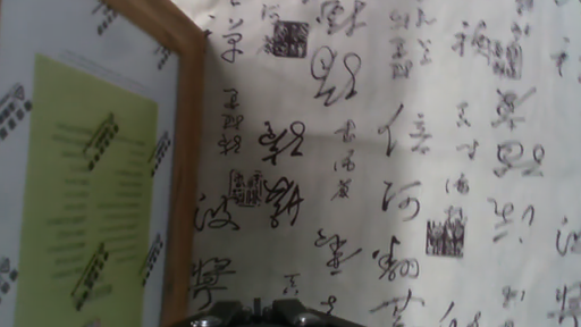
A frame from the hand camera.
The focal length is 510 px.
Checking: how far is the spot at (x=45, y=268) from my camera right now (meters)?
Approximately 0.253m.

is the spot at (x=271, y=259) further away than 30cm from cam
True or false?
True.

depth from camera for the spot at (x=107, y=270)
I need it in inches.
Approximately 12.3in.

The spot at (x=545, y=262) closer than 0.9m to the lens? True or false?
True.

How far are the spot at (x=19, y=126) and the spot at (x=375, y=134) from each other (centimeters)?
Approximately 28.2cm.

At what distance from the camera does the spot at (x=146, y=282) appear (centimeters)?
Approximately 37.0cm.

